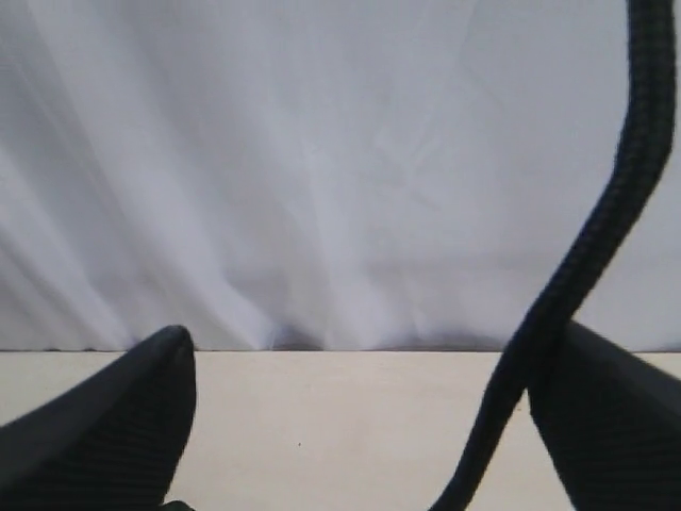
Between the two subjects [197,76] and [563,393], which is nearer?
[563,393]

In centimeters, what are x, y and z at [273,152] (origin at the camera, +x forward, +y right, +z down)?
(45.4, -5.7, -7.1)

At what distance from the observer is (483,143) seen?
16.17 inches

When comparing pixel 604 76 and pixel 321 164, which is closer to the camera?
pixel 604 76

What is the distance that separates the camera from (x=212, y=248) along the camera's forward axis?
1.796 ft

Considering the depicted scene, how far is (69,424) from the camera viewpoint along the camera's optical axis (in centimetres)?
7.4

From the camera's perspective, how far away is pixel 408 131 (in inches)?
16.44

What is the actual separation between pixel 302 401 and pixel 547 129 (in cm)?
35.3

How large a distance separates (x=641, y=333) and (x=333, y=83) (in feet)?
1.197

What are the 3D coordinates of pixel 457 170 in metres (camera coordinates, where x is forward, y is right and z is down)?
(0.431, 0.097, -0.052)

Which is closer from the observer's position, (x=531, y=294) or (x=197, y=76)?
(x=197, y=76)

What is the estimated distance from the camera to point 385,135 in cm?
42.4

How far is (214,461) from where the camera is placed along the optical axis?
0.518m

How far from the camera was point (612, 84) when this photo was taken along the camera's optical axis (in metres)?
0.362

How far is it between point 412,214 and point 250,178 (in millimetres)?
150

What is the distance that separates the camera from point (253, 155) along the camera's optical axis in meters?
0.460

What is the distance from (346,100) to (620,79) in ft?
0.631
